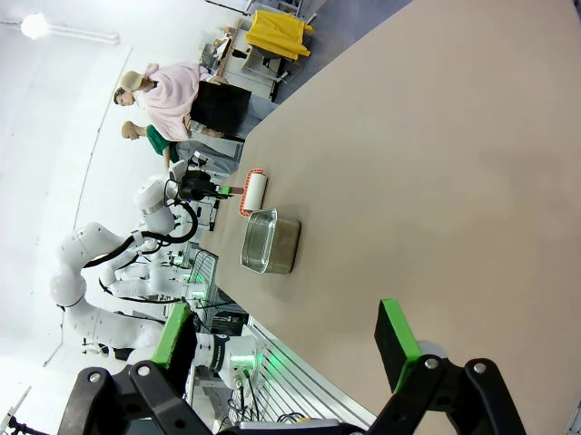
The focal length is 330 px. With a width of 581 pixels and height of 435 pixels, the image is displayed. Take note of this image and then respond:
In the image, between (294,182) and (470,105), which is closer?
(470,105)

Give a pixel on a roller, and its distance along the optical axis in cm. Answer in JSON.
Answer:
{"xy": [253, 193], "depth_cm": 86.2}

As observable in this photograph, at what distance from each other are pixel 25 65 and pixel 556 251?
5750 mm

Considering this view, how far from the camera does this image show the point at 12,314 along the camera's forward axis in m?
3.309

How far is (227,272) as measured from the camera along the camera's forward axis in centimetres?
105.0

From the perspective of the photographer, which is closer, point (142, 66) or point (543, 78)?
point (543, 78)

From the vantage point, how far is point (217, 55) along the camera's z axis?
11.865 feet

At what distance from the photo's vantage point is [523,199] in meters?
0.236

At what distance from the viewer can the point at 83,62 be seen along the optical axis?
3.745 meters

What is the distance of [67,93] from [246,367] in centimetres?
465.3

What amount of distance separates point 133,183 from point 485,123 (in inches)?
174.30

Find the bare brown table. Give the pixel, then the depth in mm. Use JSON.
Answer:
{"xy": [435, 154], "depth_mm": 348}

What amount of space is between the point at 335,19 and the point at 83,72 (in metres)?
3.591

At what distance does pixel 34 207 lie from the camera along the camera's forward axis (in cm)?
350.5

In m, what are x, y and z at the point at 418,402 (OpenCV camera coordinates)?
(0.035, 0.049, 0.076)

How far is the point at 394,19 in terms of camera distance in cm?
47.0

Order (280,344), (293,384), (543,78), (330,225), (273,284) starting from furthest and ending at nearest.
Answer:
(280,344) → (293,384) → (273,284) → (330,225) → (543,78)

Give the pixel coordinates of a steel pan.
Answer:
(270, 241)

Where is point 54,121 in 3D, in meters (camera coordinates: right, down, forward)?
(-3.293, -1.419, 3.600)

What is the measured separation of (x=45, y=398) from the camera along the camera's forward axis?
8.969 ft
